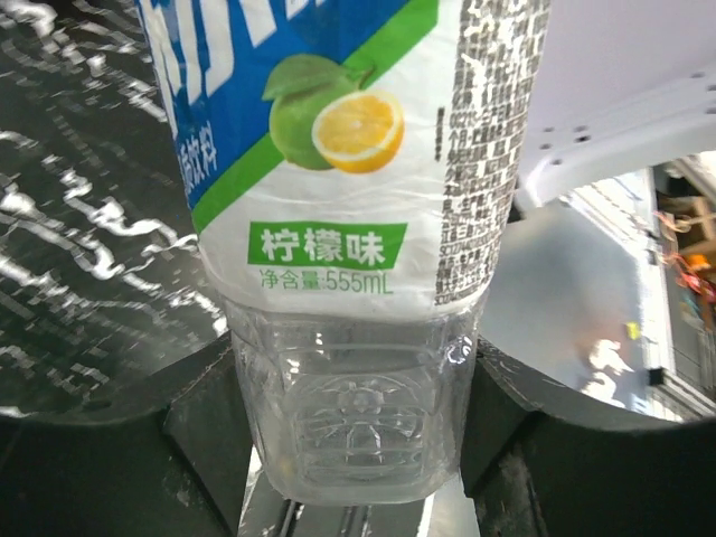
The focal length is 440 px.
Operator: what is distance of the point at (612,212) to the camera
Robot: It's 32.9 inches away.
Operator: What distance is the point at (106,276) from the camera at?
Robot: Around 13.3 inches.
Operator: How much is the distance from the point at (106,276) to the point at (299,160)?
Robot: Roughly 13.0 inches in a straight line.
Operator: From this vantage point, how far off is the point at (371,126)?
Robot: Roughly 2.5 inches.
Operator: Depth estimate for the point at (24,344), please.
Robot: Roughly 11.7 inches from the viewpoint.
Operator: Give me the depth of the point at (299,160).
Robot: 2.7 inches, roughly.
